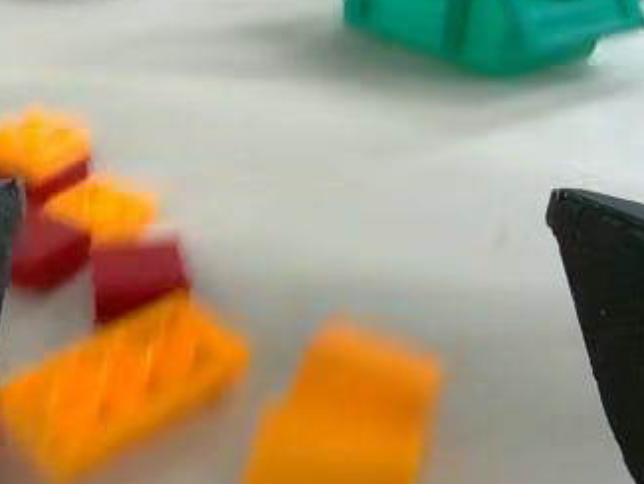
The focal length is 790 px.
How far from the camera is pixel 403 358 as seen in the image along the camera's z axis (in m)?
0.207

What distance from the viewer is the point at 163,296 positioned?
0.247 metres

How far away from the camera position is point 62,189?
0.307 m

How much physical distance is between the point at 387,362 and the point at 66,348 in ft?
0.329

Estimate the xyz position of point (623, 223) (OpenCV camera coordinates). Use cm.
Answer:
(3.3, -0.2, 9.0)

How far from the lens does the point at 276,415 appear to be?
0.610ft

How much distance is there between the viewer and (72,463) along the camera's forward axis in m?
0.188

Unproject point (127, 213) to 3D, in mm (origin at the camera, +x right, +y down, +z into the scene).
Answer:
(-75, -11, 294)

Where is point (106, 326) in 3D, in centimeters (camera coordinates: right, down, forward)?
(-6.9, 2.7, 24.7)

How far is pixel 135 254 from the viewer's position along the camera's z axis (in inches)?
10.16

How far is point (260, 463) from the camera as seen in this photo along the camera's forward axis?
0.569 feet

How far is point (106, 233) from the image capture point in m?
0.280

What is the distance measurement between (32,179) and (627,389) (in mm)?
258

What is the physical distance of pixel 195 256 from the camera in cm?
29.5
